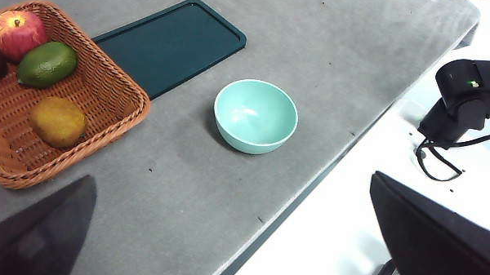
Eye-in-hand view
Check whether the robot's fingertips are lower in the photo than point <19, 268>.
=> no
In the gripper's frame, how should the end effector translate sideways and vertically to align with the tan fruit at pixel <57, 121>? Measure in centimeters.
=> left by 21.9 cm / down by 12.1 cm
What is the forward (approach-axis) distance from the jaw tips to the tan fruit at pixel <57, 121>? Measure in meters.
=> around 0.313 m
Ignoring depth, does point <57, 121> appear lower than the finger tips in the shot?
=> no
